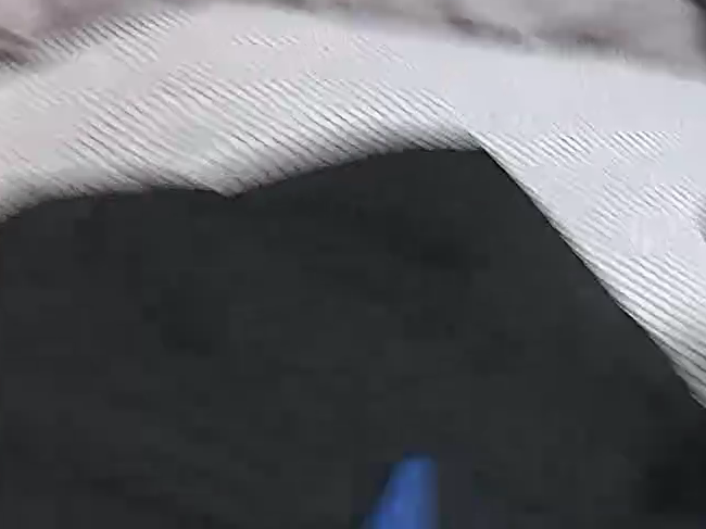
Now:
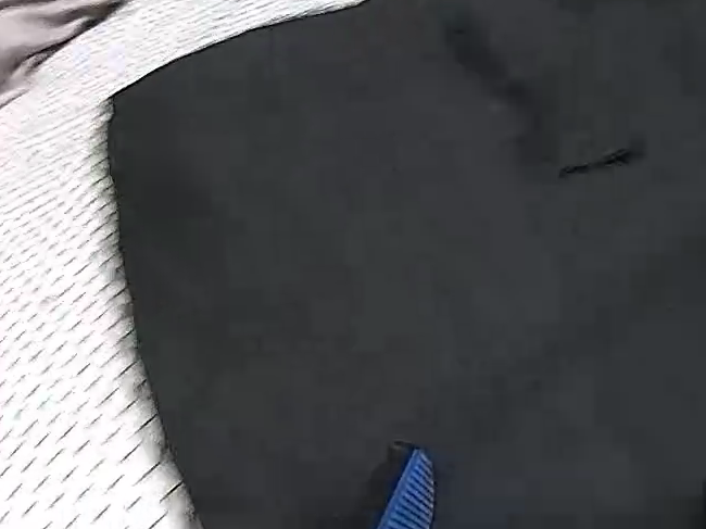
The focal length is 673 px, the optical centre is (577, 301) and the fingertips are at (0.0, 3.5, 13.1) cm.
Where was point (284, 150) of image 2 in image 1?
[110, 323]
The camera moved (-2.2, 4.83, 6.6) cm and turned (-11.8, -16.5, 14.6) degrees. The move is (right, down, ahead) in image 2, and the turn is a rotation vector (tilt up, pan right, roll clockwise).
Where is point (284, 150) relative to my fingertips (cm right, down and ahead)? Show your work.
Match in image 1: (110, 323)
Lens distortion: too large to triangulate
Estimated depth: about 19.4 cm
Right of the camera: about -9.2 cm
Down from the camera: about -4.7 cm
Offset = (right, down, depth) - fingertips = (-9.2, -4.7, 19.4) - (0.0, 3.5, 13.1) = (-9.2, -8.2, 6.3) cm
Would the fingertips close on that exact spot? no
